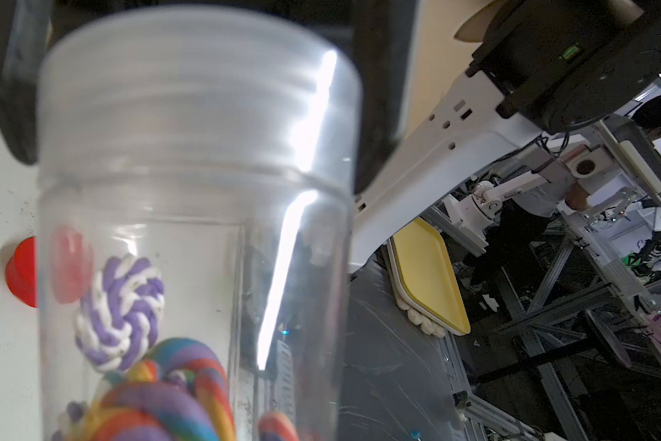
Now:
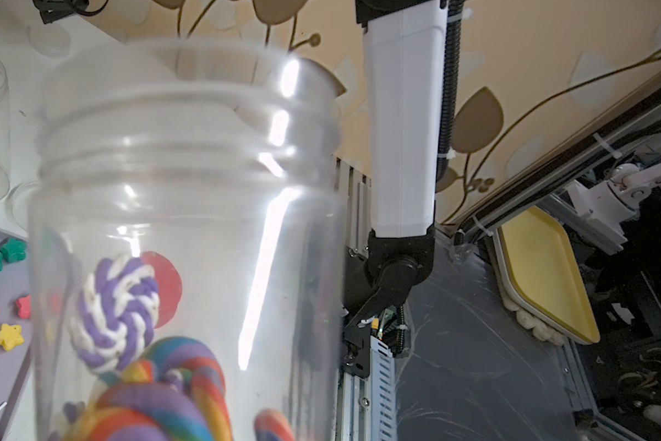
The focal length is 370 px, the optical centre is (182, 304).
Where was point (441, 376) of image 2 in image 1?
[348, 374]
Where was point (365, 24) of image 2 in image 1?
moved
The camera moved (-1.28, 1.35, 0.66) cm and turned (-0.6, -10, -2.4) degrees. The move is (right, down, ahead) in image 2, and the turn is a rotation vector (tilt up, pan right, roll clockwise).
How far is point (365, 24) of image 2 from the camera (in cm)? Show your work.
Match in image 1: it moved, so can't triangulate
Depth ≈ 28.7 cm
